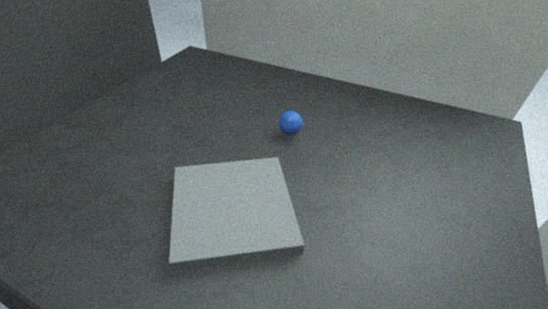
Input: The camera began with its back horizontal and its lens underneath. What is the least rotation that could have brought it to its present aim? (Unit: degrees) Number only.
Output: 50
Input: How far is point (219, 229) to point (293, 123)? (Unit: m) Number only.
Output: 0.23
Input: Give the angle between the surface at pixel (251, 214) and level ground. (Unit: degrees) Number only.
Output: 0
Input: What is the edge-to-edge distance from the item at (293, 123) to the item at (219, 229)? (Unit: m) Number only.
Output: 0.07
